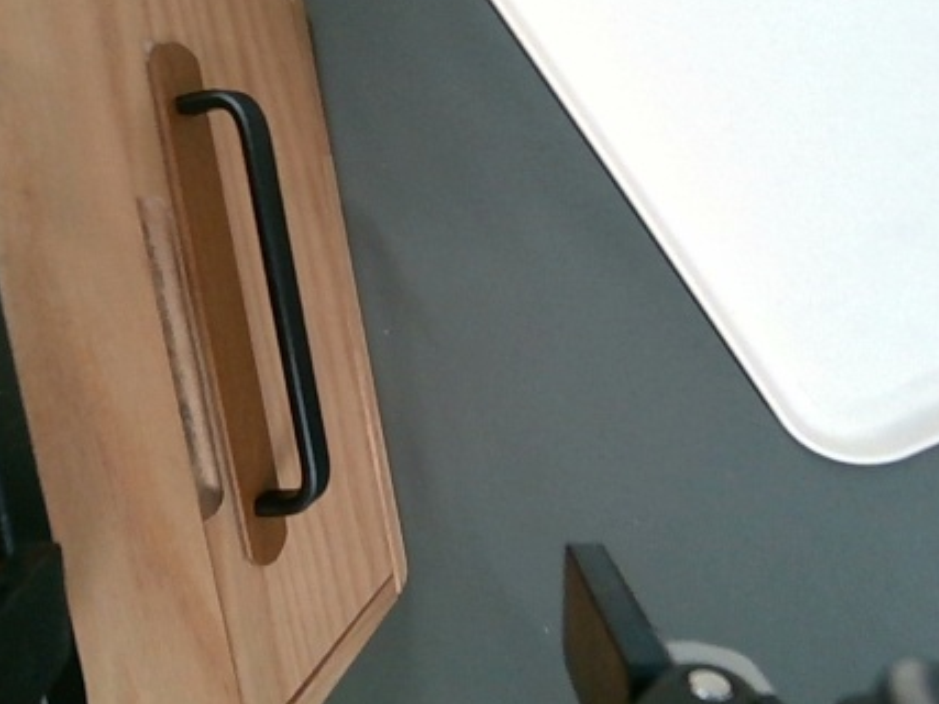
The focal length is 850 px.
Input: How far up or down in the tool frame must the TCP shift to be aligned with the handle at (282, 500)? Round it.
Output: down: 0.06 metres
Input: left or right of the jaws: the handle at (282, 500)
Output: left
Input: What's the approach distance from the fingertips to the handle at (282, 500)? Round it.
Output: approx. 0.18 metres
